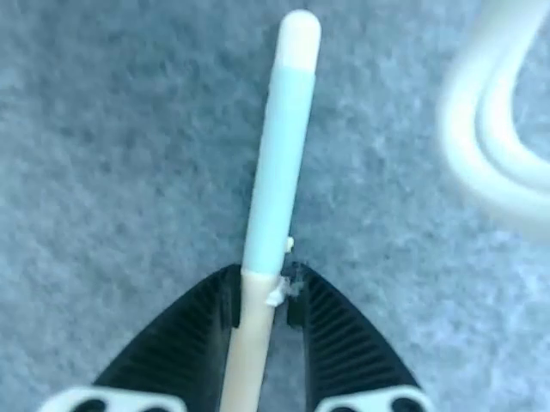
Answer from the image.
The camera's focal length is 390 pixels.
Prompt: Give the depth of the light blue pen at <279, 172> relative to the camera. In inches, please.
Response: 5.2

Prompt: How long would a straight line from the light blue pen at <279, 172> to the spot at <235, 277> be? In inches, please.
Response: 1.5

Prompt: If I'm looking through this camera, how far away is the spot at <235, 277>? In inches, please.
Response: 4.9

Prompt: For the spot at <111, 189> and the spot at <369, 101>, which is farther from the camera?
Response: spot at <111, 189>

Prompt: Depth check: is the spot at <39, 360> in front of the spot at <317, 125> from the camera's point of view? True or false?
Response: false

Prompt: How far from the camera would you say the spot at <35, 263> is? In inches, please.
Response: 6.2

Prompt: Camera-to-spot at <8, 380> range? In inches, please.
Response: 6.8

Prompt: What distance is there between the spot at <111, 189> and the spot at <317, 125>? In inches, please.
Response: 3.2

